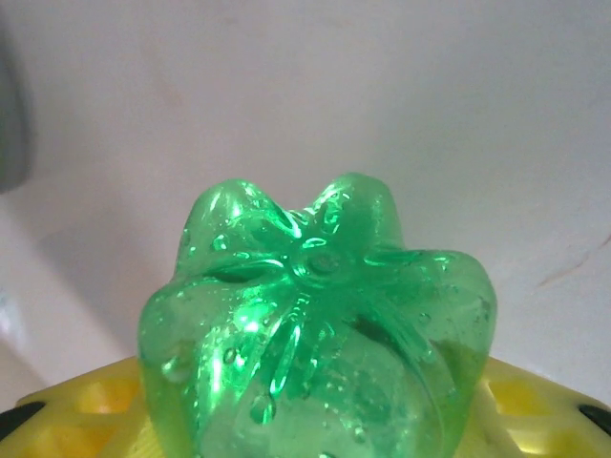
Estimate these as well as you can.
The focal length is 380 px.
Which one is closer to the lens, point x=101, y=322 or point x=571, y=156, in this image? Answer: That would be point x=571, y=156.
Depth estimate for point x=28, y=160, please. Answer: It's 8.8 inches away.
Work out how far point x=16, y=232 is from the camera's viewpoint. Answer: About 11.8 inches.
Quick one: depth of point x=500, y=253? Answer: Around 4.7 inches.
Using depth, how far is point x=101, y=322 from point x=16, y=232? Answer: It's about 3.9 inches.
Kindly provide the distance between point x=500, y=253 and point x=28, y=160. Answer: It comes to 10.1 inches.
From the camera, how far is point x=137, y=130? Answer: Roughly 6.7 inches.
Estimate the camera's range to point x=213, y=80. Answer: Estimated at 5.4 inches.
